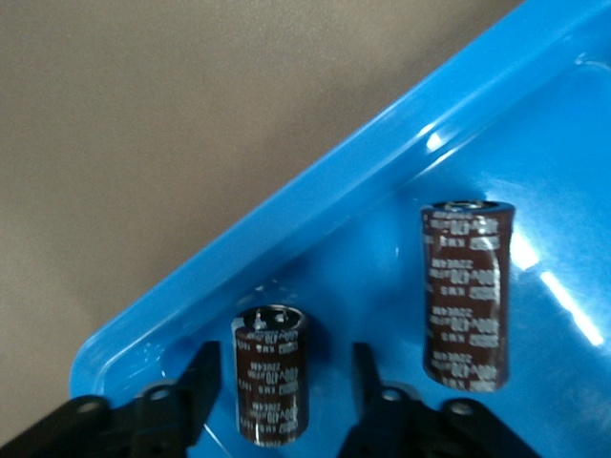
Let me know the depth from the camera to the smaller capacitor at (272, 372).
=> 0.131 m
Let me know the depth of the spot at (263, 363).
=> 0.130 m
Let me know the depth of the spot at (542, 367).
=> 0.142 m
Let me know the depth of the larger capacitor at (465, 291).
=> 0.114 m
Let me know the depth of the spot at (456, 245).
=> 0.113 m
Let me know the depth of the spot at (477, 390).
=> 0.119 m
